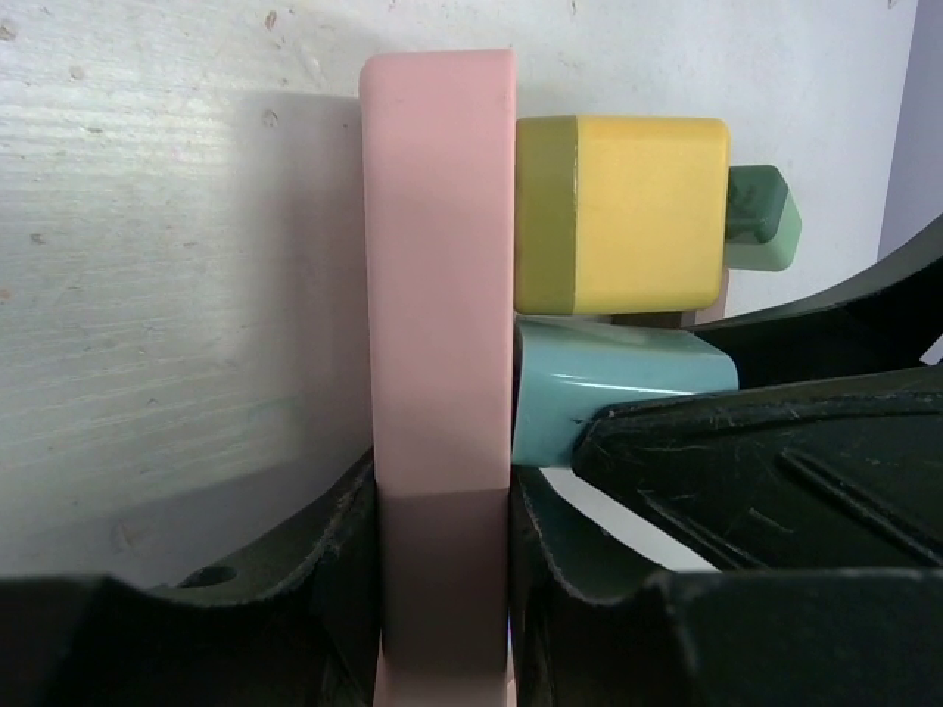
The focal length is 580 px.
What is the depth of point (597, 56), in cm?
18.5
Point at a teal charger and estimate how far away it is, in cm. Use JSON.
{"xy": [584, 367], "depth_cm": 11.0}
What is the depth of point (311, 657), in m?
0.07
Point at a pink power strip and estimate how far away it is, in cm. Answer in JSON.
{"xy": [439, 106], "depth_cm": 9.8}
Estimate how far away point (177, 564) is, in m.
0.12
